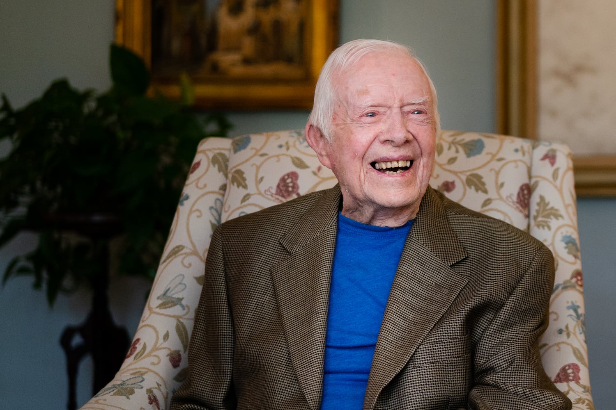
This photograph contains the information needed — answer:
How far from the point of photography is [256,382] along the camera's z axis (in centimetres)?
125

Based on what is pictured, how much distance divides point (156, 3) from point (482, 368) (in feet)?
6.77

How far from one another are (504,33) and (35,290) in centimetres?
220

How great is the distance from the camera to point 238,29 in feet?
8.34

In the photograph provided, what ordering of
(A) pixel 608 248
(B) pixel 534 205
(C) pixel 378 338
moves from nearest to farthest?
(C) pixel 378 338
(B) pixel 534 205
(A) pixel 608 248

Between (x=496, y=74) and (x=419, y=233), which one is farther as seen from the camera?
(x=496, y=74)

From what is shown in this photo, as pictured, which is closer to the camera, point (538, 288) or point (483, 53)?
point (538, 288)

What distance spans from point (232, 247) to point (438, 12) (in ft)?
4.99

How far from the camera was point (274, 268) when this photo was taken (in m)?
1.32

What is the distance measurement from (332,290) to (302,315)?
0.28ft

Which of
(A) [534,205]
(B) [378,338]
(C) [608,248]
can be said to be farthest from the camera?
(C) [608,248]

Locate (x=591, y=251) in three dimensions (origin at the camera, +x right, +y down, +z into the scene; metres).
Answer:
(1.06, 0.17, 2.34)

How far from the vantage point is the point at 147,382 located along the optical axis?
131cm

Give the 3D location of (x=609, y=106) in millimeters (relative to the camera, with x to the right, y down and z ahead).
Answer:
(1107, -361, 2293)

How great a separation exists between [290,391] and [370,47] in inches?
27.9

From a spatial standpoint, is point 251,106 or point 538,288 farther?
point 251,106

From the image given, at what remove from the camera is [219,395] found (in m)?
1.27

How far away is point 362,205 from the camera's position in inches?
51.9

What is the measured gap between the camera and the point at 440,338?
3.76ft

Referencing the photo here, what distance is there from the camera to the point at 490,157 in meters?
1.58

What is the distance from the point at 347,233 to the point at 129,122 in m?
1.13

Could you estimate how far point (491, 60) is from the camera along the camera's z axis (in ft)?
8.01

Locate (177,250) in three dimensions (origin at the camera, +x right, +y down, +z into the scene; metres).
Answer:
(-0.33, 0.11, 1.56)
